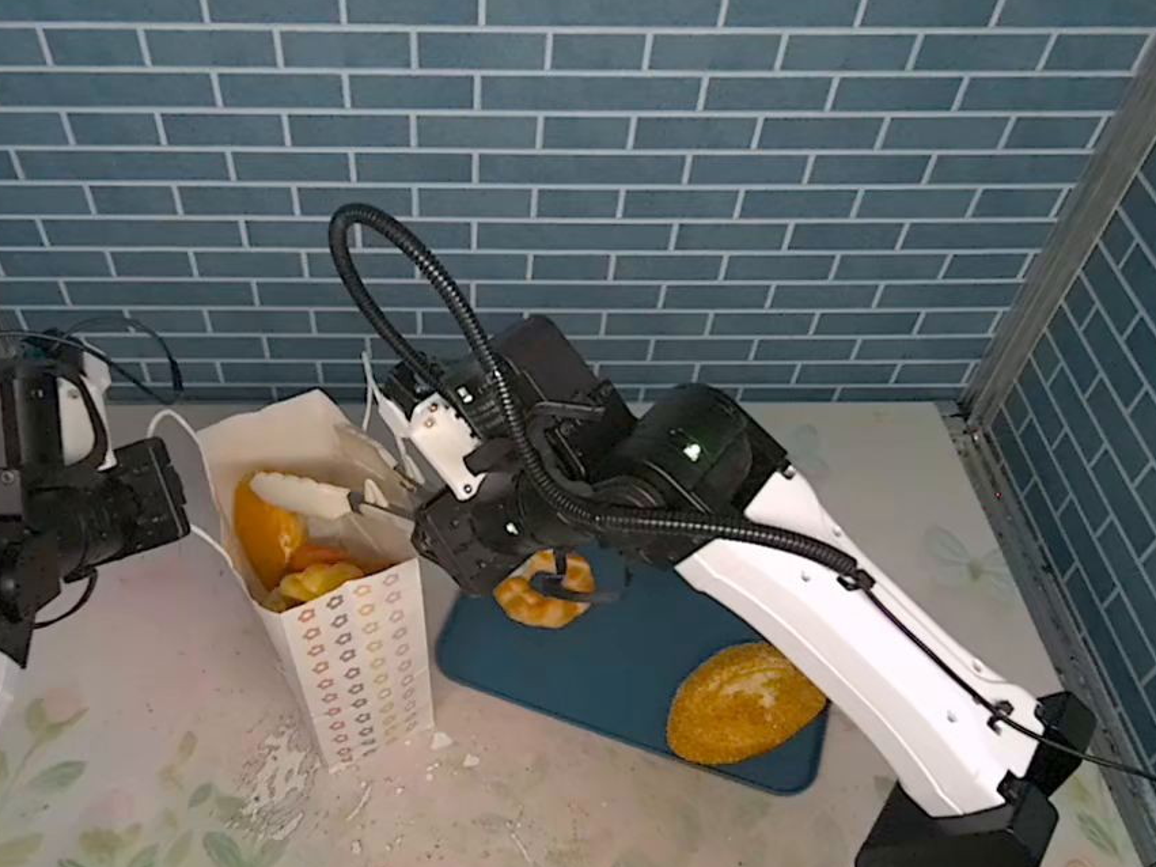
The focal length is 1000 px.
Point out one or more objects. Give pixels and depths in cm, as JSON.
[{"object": "long croissant bread", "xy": [317, 579], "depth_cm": 81.3}]
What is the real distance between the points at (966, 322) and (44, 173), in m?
1.058
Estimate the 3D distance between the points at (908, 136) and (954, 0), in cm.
13.6
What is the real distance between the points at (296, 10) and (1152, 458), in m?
0.919
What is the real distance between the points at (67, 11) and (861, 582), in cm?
85.9
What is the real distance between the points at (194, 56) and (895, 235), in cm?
75.8
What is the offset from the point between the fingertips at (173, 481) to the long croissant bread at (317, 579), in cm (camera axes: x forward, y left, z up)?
8.7, -9.2, -7.8
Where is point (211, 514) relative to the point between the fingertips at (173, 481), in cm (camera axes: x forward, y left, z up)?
6.8, -1.0, -2.5
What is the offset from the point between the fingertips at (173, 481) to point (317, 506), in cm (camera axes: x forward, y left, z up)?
2.8, -10.0, -1.8
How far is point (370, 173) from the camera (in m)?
1.038
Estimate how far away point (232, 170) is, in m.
1.040
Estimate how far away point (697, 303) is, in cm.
116.2
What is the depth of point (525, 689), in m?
0.993
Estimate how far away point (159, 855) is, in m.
0.888
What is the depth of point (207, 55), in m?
0.946
